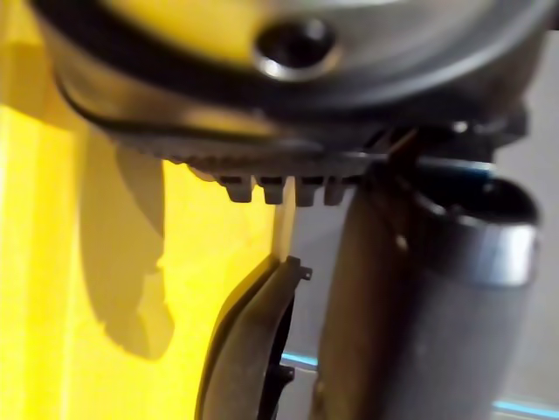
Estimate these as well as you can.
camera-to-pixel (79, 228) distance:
76 millimetres.
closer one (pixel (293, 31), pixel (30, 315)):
Pixel (293, 31).
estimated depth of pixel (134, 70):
47 millimetres.
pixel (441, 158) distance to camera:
56 millimetres.
